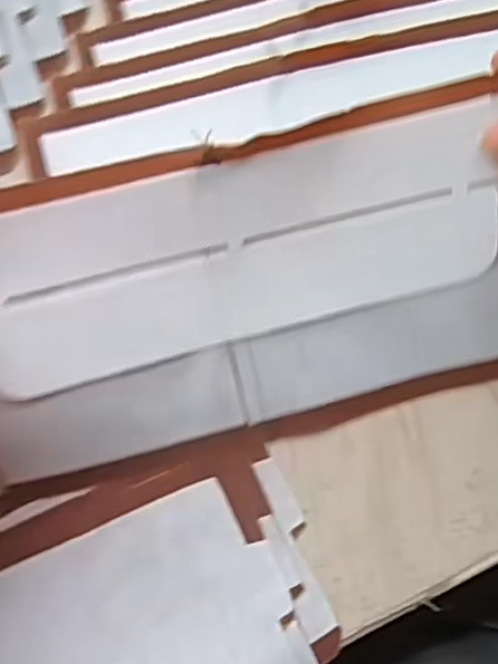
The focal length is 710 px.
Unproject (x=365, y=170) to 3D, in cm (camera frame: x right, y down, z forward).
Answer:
(4.7, -6.5, 29.0)

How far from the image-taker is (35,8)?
33.2 centimetres

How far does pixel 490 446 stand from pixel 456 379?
0.107 feet

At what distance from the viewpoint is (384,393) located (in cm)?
31.0

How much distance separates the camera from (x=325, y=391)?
304 millimetres

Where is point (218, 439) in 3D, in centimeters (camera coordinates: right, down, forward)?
(-1.3, 4.6, 29.8)

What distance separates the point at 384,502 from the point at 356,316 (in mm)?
80

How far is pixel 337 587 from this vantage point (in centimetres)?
29.0

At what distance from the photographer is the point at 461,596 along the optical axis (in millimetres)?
436

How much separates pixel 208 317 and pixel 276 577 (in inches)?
4.37

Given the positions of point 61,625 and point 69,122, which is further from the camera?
point 69,122

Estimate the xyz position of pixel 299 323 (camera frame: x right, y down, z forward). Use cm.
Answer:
(2.1, -0.4, 30.0)

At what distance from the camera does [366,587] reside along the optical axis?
0.293 metres

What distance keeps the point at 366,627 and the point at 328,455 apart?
0.235ft

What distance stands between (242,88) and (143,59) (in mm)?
48

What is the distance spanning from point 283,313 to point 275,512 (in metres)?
0.084

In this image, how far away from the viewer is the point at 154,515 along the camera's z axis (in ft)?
0.953

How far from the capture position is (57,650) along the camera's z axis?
27.4cm

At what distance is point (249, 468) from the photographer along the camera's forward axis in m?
0.299

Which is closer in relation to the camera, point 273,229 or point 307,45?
point 273,229

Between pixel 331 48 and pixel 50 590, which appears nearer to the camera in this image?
pixel 50 590
